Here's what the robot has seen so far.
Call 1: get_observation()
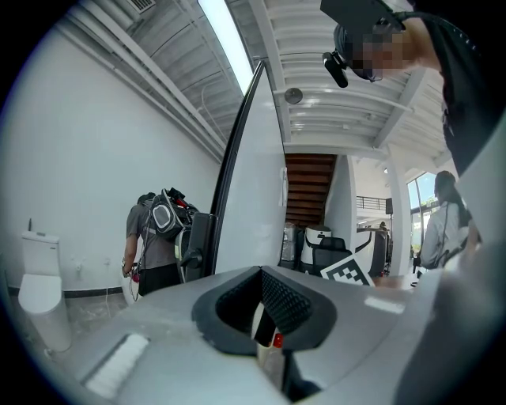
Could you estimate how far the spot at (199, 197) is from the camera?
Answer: About 2.40 meters.
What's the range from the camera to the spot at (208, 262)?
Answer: About 0.14 meters.
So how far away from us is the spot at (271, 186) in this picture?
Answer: About 0.50 meters.
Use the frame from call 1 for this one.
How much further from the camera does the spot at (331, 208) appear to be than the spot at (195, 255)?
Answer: About 2.41 meters.
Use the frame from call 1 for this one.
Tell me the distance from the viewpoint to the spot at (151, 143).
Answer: About 1.34 meters.
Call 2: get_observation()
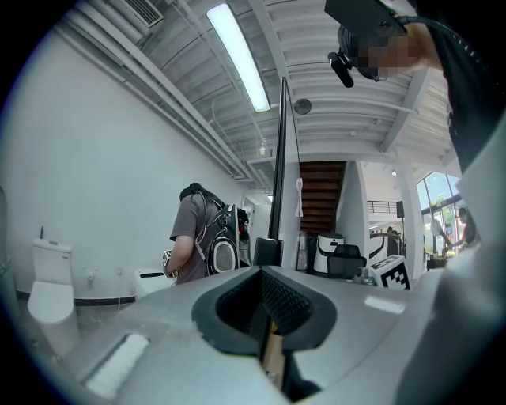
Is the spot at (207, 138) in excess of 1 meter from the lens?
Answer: Yes.
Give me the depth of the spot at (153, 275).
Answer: About 1.03 meters.
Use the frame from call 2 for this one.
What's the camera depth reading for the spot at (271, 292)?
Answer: About 0.08 meters.
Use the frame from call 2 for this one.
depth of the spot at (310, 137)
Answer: About 1.84 meters.
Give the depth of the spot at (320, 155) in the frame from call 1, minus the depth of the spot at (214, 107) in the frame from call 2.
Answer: 0.62 meters.
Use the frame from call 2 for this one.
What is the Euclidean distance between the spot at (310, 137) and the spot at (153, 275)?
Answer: About 3.10 meters.
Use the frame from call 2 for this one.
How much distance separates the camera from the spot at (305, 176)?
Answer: About 2.50 meters.
